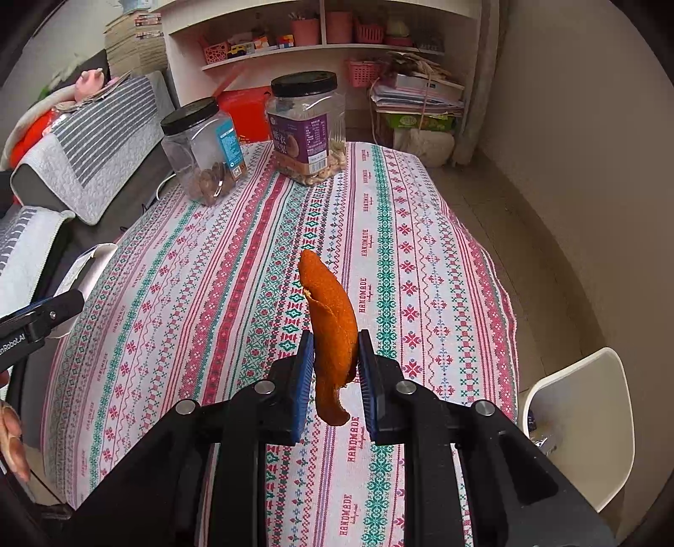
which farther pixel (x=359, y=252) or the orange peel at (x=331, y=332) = pixel (x=359, y=252)
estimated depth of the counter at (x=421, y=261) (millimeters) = 294
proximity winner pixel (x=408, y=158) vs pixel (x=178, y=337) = pixel (x=178, y=337)
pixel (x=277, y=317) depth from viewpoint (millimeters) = 262
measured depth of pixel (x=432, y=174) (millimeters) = 872
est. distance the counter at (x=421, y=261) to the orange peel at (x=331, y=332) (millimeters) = 219
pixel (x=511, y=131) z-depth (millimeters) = 645
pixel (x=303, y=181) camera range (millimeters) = 393
